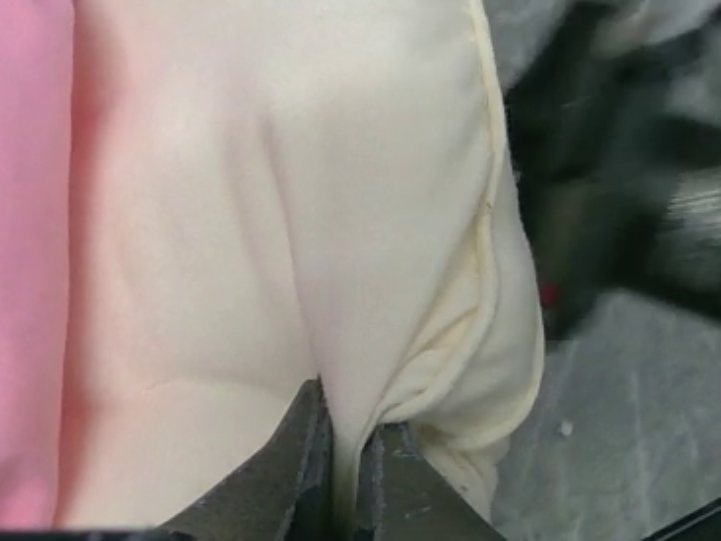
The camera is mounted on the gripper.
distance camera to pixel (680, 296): 21.1 centimeters
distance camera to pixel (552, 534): 40.3 centimeters
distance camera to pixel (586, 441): 42.4 centimeters
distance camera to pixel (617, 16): 20.4 centimeters
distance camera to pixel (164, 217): 16.2 centimeters
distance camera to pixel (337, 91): 14.2 centimeters
